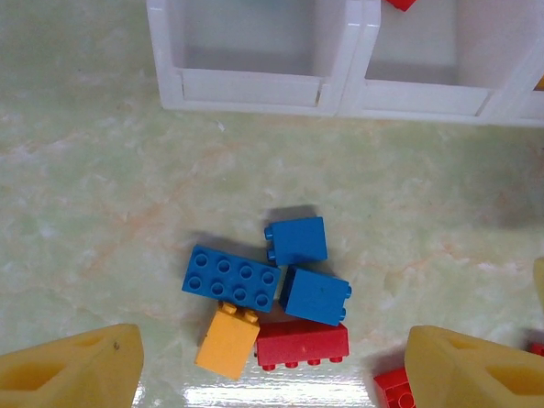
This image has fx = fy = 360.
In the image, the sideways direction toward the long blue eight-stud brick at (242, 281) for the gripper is left.
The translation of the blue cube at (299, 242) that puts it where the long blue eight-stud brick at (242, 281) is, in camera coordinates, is 4 cm left, 3 cm down and 1 cm back.
